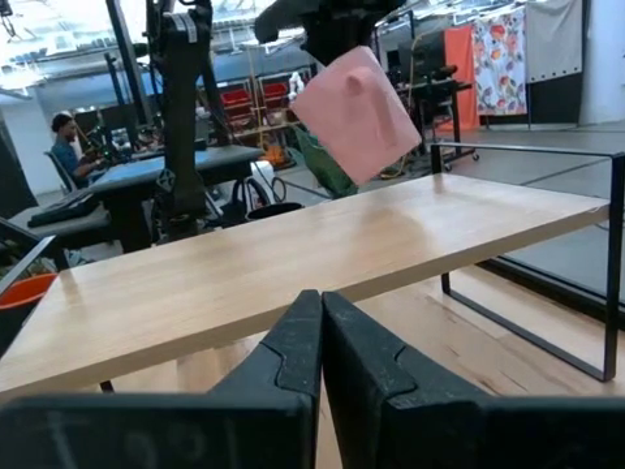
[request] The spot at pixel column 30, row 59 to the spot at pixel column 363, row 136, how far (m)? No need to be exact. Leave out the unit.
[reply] 3.6
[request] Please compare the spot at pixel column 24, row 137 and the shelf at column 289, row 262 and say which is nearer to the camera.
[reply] shelf at column 289, row 262
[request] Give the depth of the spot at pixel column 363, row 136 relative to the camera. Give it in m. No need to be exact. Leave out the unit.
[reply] 0.4
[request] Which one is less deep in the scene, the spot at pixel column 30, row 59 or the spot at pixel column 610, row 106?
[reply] spot at pixel column 30, row 59
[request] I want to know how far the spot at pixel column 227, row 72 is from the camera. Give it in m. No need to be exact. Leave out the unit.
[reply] 3.3
